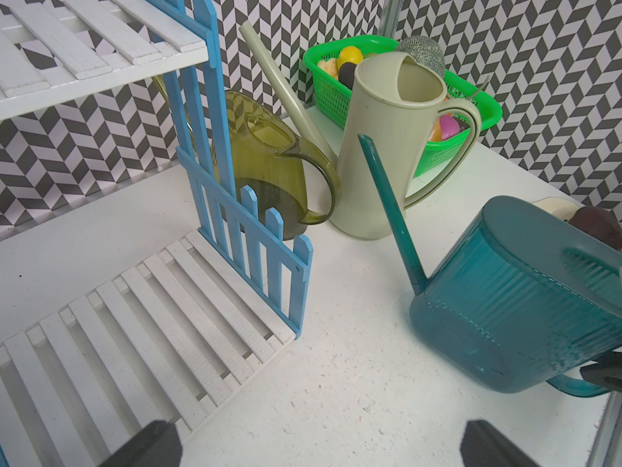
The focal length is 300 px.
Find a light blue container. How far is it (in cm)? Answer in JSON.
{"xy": [522, 306], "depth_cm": 27.3}
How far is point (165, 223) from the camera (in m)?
0.473
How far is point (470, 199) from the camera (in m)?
0.568
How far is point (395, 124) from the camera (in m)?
0.364
